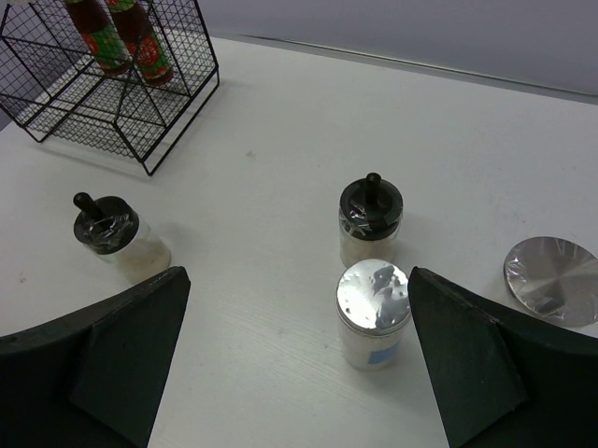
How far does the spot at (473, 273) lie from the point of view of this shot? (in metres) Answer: 0.420
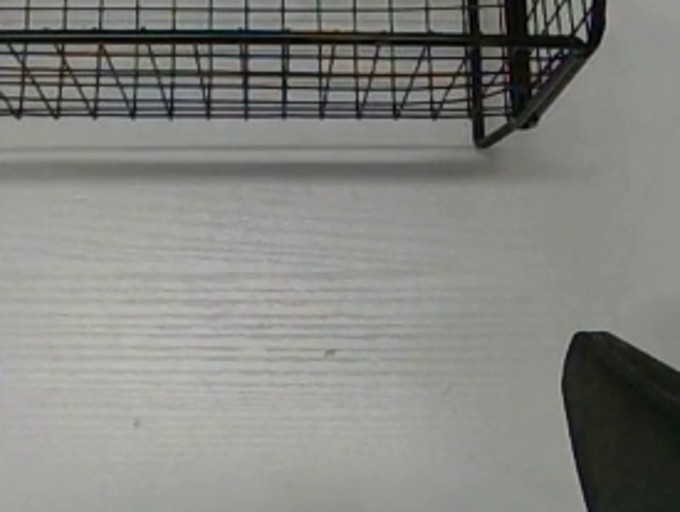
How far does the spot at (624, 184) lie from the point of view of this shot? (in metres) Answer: 0.377
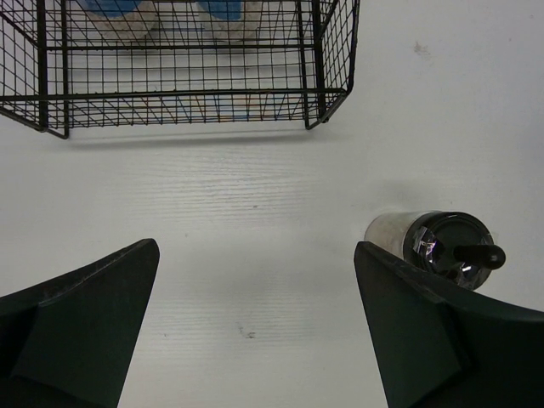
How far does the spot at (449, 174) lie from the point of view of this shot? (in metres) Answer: 0.358
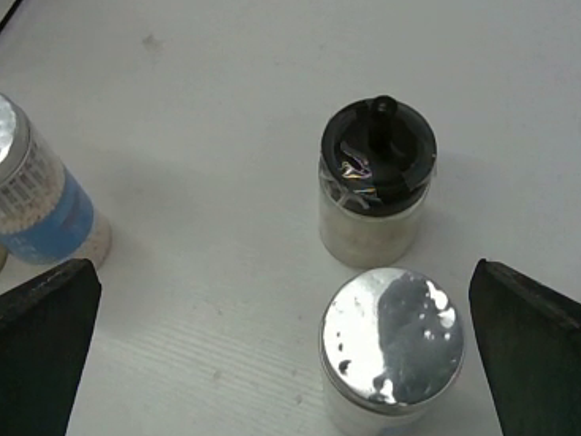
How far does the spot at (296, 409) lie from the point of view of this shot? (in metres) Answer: 0.383
